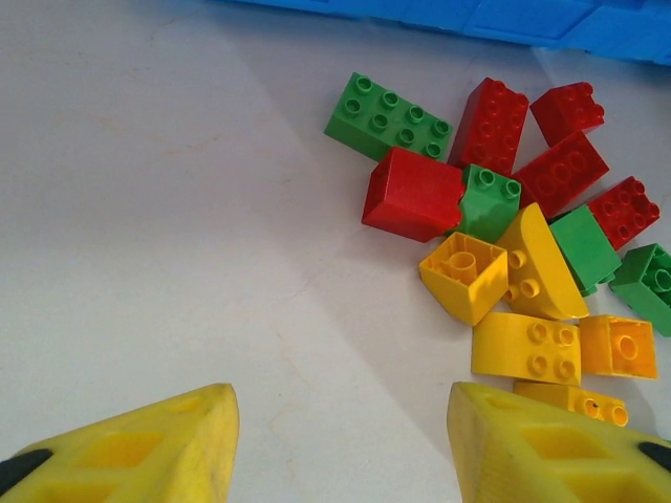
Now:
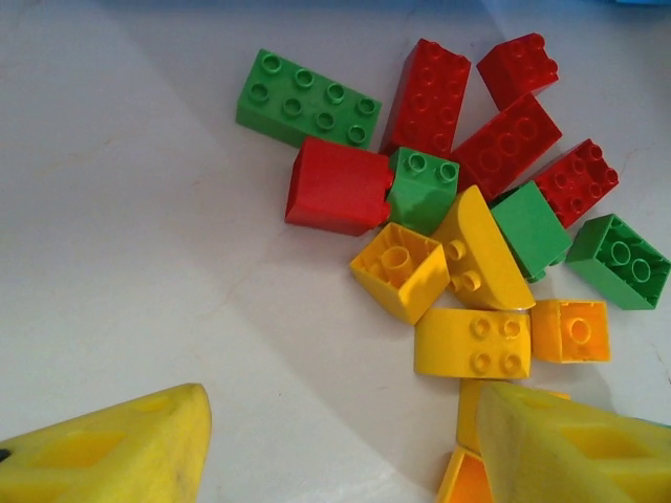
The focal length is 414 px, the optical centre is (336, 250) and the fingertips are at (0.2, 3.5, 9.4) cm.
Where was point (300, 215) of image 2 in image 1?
[380, 214]
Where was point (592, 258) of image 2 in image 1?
[638, 281]
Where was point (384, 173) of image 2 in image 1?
[457, 183]
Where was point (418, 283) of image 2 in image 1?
[485, 283]
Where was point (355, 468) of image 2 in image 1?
[414, 458]
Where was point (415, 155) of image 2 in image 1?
[485, 171]
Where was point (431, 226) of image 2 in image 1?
[493, 238]
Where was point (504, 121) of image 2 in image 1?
[558, 152]
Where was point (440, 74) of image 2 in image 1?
[504, 108]
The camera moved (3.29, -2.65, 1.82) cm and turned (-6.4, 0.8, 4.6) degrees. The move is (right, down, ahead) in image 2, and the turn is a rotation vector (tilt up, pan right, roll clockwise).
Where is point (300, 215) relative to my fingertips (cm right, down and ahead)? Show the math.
Match in image 1: (380, 214)
Lens distortion: small
Corrected for the turn = (380, 214) rotated by (6.4, -0.8, -4.6) degrees = (370, 164)
Shift in x = 370 - 300 = 70 px
Pixels from centre = 370 - 336 = 34 px
Depth = (focal length * move right - pixels from centre * move ahead) / shift = (414 * 3.29 - 34 * 1.82) / 70 = (1362.06 - 61.88) / 70 = 1300.18 / 70 = 18.6 cm
Right of the camera = (x - centre x) * depth / focal length = (300 - 336) * 18.6 / 414 = -1.6 cm
Down from the camera = (y - centre y) * depth / focal length = (215 - 250) * 18.6 / 414 = -1.6 cm
From the fingertips = (right, down, depth) - fingertips = (-1.6, -1.6, 18.6) - (0.2, 3.5, 9.4) = (-1.8, -5.1, 9.2) cm
Between the fingers? no
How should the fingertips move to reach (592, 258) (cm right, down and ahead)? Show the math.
Match in image 1: (638, 281)
Lens distortion: small
Corrected for the turn = (638, 281) rotated by (6.4, -0.8, -4.6) degrees = (629, 211)
Shift in y = 211 - 258 = -47 px
Pixels from centre = 211 - 250 = -39 px
Depth = (focal length * move down - pixels from centre * move ahead) / shift = (414 * (-2.65) - (-39) * 1.82) / (-47) = (-1097.1 - (-70.98)) / (-47) = -1026.12 / (-47) = 21.8 cm
Right of the camera ≈ 13.7 cm
Down from the camera ≈ 0.4 cm
From the fingertips = (right, down, depth) - fingertips = (13.7, 0.4, 21.8) - (0.2, 3.5, 9.4) = (13.5, -3.1, 12.4) cm
Between the fingers? no
